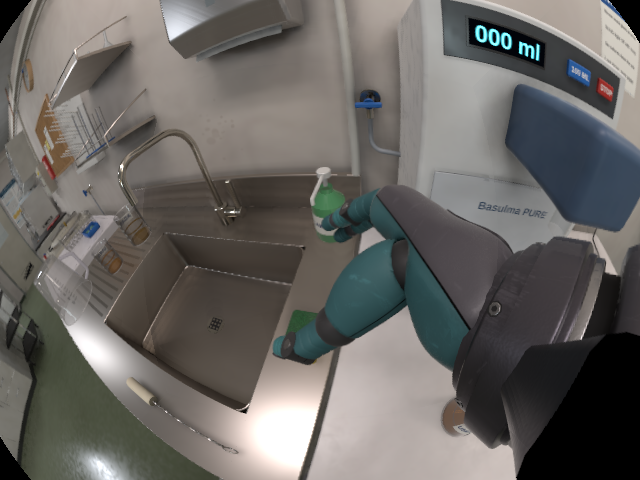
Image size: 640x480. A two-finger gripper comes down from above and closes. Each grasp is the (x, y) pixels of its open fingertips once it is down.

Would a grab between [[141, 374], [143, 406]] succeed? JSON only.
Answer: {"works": true}

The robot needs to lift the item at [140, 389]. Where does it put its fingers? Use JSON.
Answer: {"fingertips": [[133, 395], [156, 388]]}

